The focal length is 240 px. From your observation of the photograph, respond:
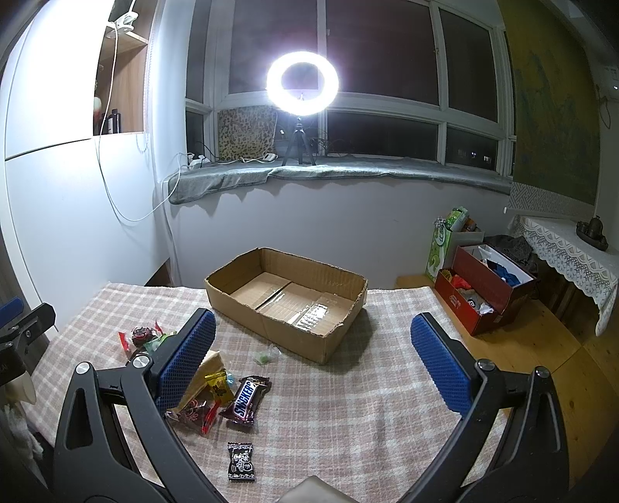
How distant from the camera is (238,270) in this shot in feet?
1.573

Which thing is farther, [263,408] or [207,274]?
[207,274]

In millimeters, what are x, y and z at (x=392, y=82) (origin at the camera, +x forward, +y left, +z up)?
(1282, -556, 1103)

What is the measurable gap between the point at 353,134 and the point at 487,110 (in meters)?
1.222

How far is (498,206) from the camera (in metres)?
0.851

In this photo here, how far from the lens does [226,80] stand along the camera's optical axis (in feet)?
3.956

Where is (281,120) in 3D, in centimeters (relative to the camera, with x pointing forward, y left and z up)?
(130.0, 17.7, 74.9)

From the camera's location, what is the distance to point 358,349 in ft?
1.105

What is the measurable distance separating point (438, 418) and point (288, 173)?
0.769 m

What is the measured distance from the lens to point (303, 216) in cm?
84.3

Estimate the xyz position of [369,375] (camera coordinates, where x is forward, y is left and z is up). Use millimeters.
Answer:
(290, -82, -183)

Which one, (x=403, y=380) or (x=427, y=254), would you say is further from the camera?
(x=427, y=254)

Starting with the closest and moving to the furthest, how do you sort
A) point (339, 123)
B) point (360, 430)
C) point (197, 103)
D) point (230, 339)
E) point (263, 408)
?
point (360, 430), point (263, 408), point (230, 339), point (197, 103), point (339, 123)

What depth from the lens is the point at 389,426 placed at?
0.687ft

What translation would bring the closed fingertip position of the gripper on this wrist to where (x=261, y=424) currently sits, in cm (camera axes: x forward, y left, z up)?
(9.1, 5.9, -17.7)

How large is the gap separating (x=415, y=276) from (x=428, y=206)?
0.312 meters

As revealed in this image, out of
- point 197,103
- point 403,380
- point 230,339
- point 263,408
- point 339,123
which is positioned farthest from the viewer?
point 339,123

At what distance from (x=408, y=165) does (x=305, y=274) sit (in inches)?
36.30

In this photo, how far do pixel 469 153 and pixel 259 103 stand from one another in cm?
158.7

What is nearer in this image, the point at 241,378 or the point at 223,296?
the point at 241,378

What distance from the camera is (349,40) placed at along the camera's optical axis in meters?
1.147

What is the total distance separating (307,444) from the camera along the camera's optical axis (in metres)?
0.197

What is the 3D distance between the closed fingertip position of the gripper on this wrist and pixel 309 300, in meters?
0.326

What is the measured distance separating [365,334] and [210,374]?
0.247 meters

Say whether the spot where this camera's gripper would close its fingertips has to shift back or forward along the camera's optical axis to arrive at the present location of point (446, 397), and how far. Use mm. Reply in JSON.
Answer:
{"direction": "back", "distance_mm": 62}

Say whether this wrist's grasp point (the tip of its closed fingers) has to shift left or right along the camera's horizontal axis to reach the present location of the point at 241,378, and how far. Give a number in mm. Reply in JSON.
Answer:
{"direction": "left", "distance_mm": 93}

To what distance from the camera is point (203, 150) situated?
132.6 centimetres
